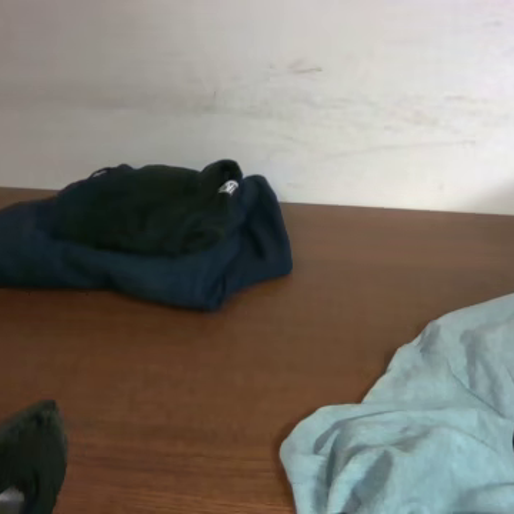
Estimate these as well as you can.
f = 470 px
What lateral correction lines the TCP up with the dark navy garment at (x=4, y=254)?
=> 25.8 cm to the left
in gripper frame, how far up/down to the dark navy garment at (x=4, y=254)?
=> 10.6 cm down
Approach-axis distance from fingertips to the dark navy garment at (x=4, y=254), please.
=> 29.8 cm
